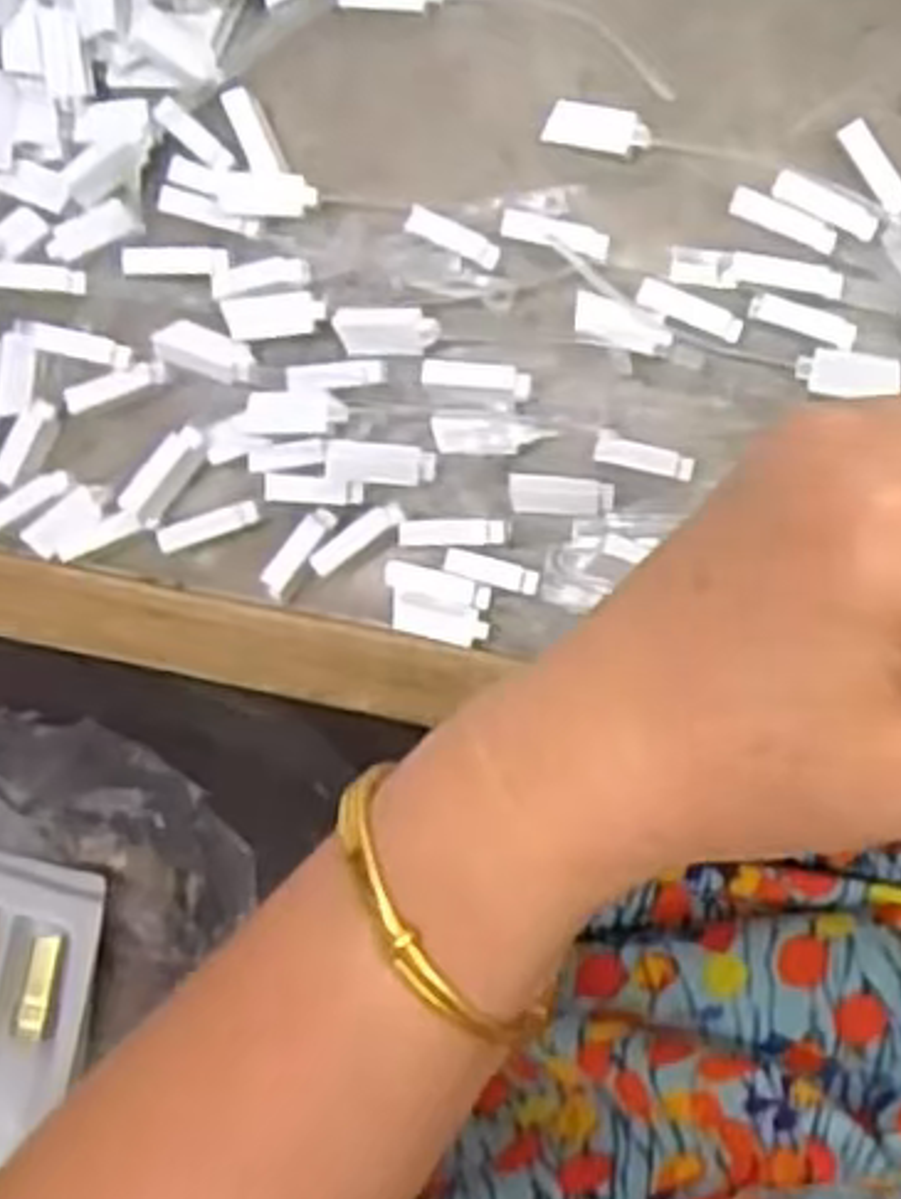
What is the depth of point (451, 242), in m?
0.351
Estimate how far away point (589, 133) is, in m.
0.350
